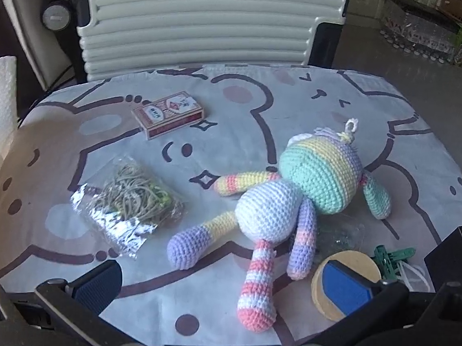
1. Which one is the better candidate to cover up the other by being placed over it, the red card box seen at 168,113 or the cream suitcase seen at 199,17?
the cream suitcase
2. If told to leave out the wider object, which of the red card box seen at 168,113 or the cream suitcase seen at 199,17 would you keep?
the red card box
